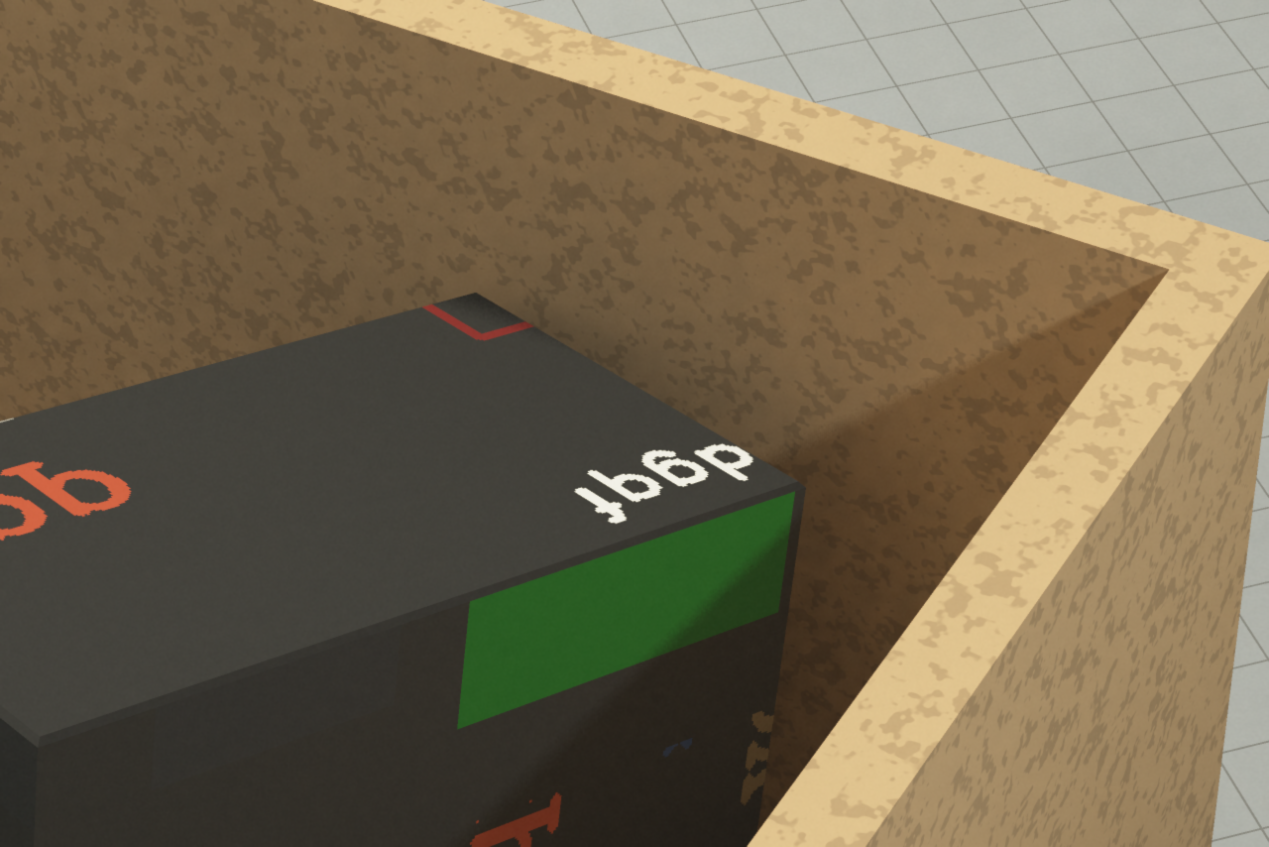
Check which of pixel (335, 716) and pixel (180, 366) is farther from the camera.
pixel (180, 366)

So how far is pixel (808, 690) from pixel (335, 716) in cm?
12.5 cm

how far apart pixel (180, 366) and pixel (602, 124)
Measure in cm.
10.7 cm

Camera distance of pixel (1099, 302) in cm?
49.4 cm

Between pixel (1099, 302) and pixel (1188, 497), what's the distance in cm?
2.9 cm

What's the z-distance of pixel (162, 187) from the camera in cm?
57.4 cm

depth from camera for pixel (1188, 497)
Measure in cm.
48.4 cm

distance camera pixel (808, 690)
Measure in cm.
56.7 cm

